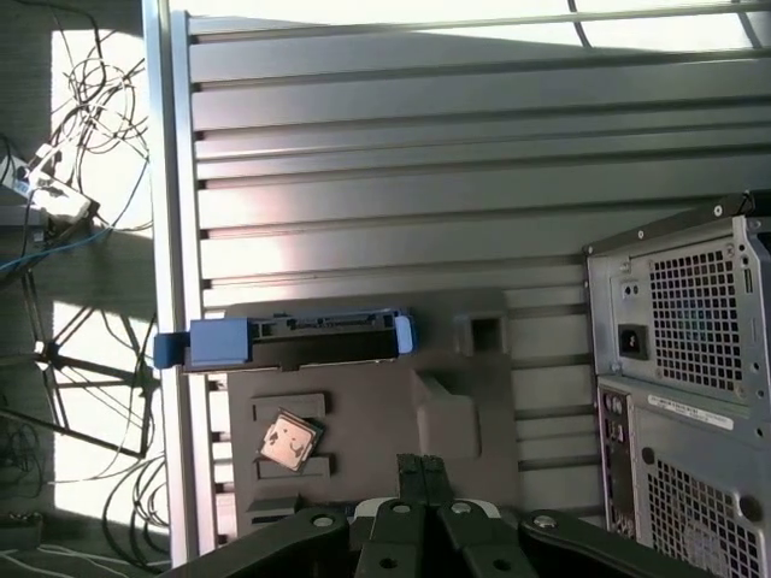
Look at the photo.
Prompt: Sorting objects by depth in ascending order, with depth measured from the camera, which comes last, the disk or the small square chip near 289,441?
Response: The small square chip.

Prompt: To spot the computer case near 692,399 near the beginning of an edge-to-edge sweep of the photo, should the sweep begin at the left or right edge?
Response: Right.

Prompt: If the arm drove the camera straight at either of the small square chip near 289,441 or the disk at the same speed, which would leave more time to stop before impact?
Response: The small square chip.

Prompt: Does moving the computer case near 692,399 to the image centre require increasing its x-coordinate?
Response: No.

